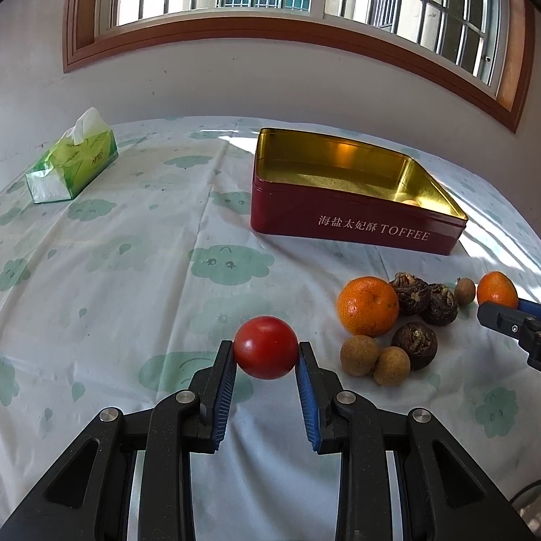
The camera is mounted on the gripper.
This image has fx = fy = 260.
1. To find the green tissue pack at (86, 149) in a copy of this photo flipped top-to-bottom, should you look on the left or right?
left
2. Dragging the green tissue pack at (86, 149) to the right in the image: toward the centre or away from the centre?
toward the centre
